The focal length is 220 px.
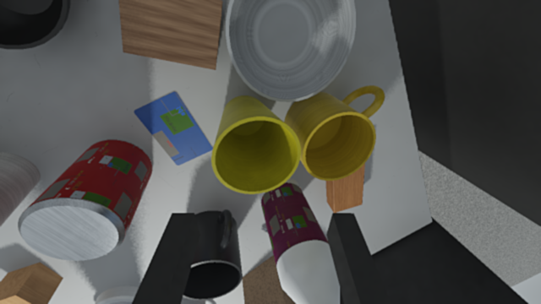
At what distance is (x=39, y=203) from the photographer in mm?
165

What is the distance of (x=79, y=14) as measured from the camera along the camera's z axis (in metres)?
0.197

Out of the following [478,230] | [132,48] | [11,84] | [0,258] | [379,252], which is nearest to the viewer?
[132,48]

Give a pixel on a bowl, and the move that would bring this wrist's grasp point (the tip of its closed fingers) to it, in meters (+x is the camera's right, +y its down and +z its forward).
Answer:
[289,44], offset (0.025, -0.162, 0.113)

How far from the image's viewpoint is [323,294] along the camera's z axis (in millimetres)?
206

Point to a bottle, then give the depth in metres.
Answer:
[299, 247], 0.235 metres

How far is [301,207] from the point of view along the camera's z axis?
286 mm

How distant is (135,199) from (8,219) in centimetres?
21.1

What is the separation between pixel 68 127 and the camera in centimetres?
24.1

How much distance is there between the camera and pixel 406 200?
17.31 inches

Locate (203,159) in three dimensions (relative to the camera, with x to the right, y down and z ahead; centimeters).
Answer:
(-9.1, 1.0, 29.6)

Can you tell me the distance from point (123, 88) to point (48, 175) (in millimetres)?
149

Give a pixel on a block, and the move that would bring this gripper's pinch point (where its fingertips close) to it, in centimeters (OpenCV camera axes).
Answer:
[172,29], offset (-7.9, -14.6, 5.6)

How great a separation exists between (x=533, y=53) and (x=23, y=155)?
2.042 ft

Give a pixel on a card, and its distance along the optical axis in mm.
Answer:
[174,128], 266 mm

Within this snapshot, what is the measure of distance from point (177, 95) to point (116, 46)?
0.069 metres

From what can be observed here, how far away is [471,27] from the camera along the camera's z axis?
1.057ft

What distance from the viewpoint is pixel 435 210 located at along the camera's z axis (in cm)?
165.8

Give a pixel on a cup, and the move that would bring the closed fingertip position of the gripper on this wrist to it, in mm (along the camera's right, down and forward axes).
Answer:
(254,148), offset (-16, -47, 134)

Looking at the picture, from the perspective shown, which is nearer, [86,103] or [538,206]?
[86,103]

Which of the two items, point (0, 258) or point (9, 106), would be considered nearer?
point (9, 106)

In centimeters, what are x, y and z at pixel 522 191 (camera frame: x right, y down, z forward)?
(46.9, 7.3, 40.5)

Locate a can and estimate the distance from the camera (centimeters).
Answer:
(89, 203), 17.4 centimeters
